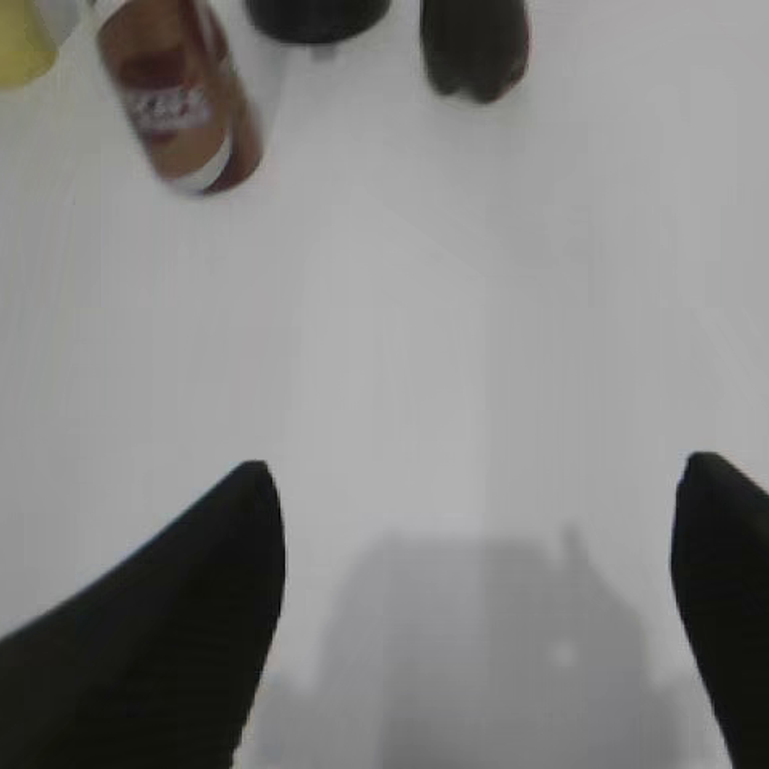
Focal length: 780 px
Question: Looking at the wrist feed, should the fingers be moved up or down to point at the bottle seen at (167, 60)?
Answer: up

Question: How far should I advance the hand so its fingertips are level with the bottle seen at (167, 60) (meters)?
Answer: 0.23 m

Question: Give the horizontal offset in the image from the fingertips to the bottle seen at (167, 60). Use meters.
Answer: 0.12 m to the left

